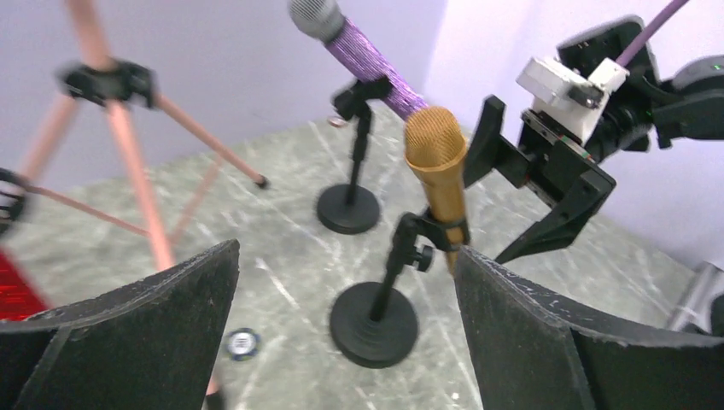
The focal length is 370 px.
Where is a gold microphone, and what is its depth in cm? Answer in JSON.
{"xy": [435, 144], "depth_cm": 27.6}
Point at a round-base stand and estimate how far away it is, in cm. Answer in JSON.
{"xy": [376, 343], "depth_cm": 43.5}
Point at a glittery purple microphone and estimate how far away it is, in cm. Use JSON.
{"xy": [320, 20], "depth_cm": 37.7}
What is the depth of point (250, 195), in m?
0.610
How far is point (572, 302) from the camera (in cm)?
9.0
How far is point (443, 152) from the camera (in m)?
0.279
